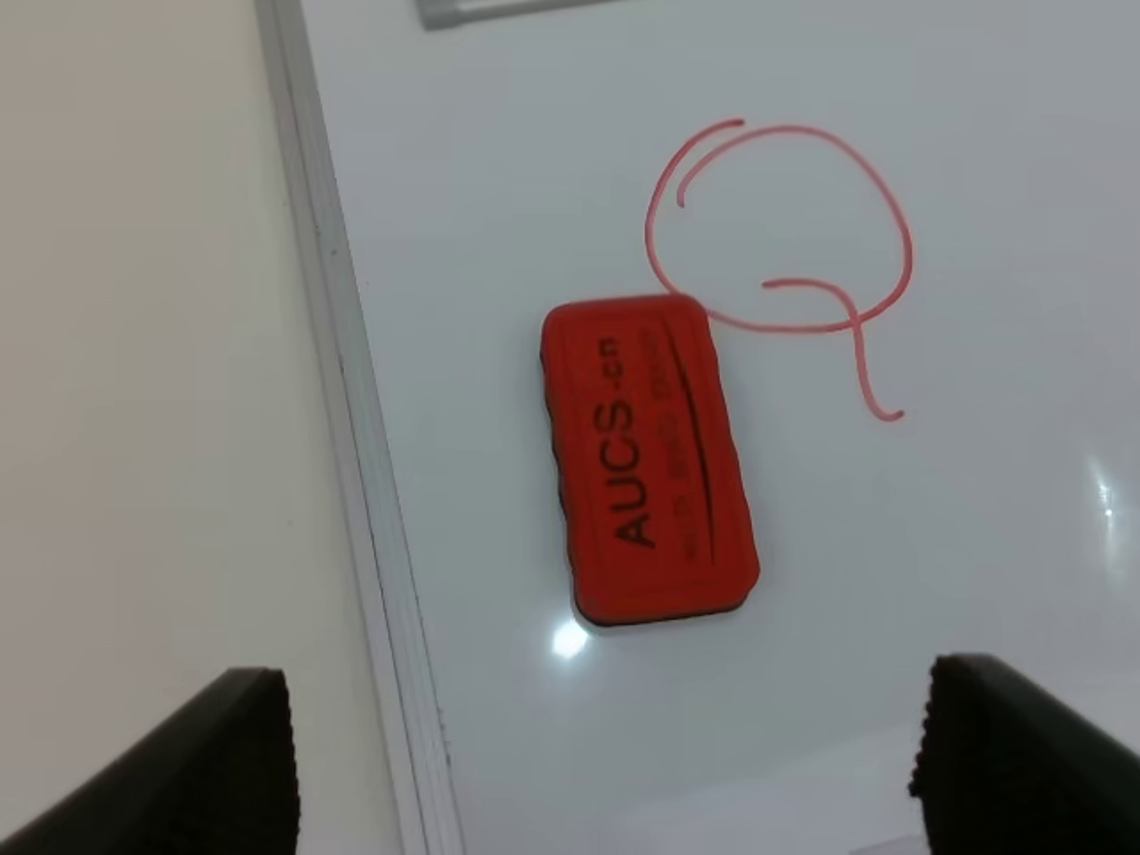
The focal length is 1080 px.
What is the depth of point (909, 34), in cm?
45.0
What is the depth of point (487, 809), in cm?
32.6
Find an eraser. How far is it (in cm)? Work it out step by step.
Pixel: (645, 464)
Endpoints: (625, 297), (671, 618)
Span in pixels = sqrt((671 - 625)^2 + (618 - 297)^2) = 324 px
Physical span: about 11.2 cm
Distance = focal length * physical span / span in pixels = 1080 * 11.2 / 324 = 37.3 cm
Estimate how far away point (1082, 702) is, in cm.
35.0
